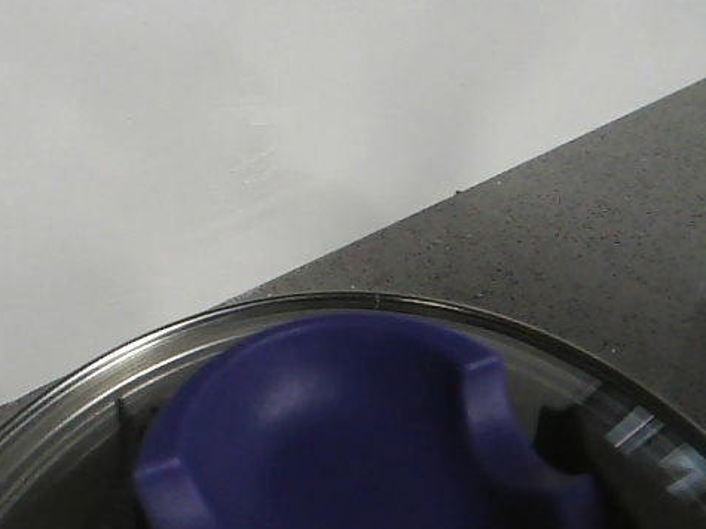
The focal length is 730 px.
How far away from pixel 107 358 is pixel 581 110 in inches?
17.13

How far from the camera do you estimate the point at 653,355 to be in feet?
1.24

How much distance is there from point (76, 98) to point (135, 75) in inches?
1.07

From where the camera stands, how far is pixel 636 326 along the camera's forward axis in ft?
1.29

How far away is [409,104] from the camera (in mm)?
424

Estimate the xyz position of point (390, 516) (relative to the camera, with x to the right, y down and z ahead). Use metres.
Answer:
(0.005, 0.036, 0.107)

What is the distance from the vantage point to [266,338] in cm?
11.9

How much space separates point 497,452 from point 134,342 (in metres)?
0.10

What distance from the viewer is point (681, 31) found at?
542 millimetres

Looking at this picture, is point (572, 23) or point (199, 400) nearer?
point (199, 400)

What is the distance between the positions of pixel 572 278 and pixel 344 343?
0.33m

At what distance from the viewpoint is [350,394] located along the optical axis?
0.12 meters

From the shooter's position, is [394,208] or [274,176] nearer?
[274,176]

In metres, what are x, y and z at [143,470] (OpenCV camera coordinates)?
(-0.027, 0.026, 0.096)

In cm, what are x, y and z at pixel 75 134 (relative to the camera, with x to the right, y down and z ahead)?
(-12.0, -5.6, 32.0)

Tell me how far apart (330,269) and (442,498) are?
1.103 ft

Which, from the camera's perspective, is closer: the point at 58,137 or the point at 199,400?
the point at 199,400

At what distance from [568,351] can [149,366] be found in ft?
0.33

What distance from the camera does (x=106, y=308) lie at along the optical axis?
1.240 ft

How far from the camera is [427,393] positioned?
114 millimetres

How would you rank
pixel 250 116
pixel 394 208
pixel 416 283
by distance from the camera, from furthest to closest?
pixel 394 208, pixel 416 283, pixel 250 116

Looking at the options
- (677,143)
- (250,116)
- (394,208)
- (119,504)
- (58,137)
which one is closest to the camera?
(119,504)

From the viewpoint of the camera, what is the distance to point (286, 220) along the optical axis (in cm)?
41.8
